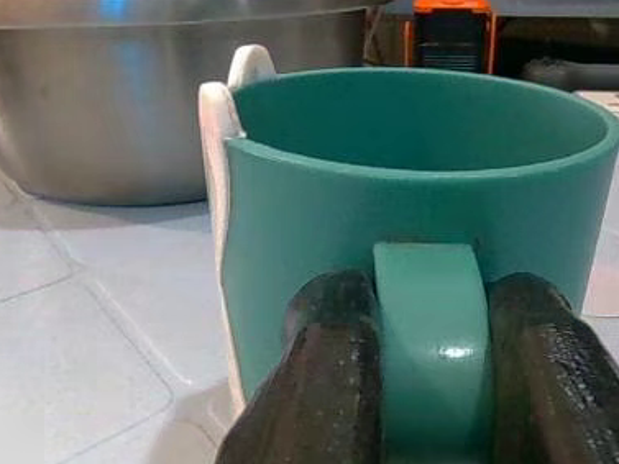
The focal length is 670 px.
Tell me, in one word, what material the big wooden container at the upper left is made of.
Metal

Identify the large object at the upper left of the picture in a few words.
A silver metal bowl

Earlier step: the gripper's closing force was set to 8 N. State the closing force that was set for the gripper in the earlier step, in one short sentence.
The closing force was set to 8 N.

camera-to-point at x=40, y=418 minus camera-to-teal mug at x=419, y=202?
Looks like 3.4 in.

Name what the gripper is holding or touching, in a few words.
The handle of a green mug

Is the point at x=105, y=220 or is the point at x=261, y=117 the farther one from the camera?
the point at x=105, y=220

